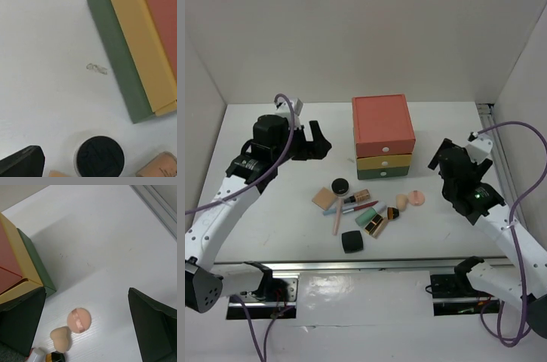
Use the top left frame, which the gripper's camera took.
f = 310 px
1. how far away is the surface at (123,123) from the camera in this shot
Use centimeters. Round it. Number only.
43
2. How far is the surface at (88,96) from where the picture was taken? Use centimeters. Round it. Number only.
43
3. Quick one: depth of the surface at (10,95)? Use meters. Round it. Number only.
0.41
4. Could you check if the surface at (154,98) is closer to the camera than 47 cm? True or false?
True
